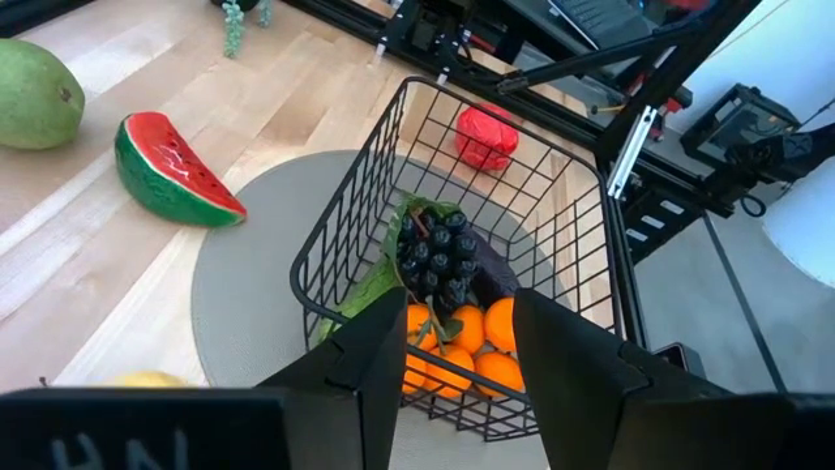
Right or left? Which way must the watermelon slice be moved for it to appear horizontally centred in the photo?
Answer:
right
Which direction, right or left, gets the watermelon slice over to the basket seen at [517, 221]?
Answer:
right
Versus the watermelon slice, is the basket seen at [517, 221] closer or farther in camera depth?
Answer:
farther
